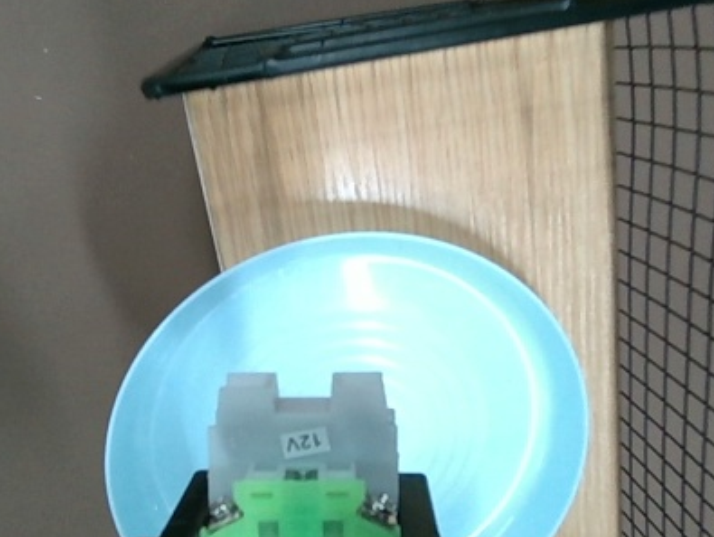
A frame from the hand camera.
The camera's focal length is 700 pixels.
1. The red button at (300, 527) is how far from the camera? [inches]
The depth is 5.1in.
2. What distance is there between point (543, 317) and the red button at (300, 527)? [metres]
Roughly 0.160m in a straight line.
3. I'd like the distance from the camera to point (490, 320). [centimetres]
Depth: 27.8cm.
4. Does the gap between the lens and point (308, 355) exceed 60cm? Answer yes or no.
No
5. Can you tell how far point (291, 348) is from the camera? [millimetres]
Estimated at 268mm.
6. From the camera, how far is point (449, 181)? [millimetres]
Roughly 259mm from the viewpoint.
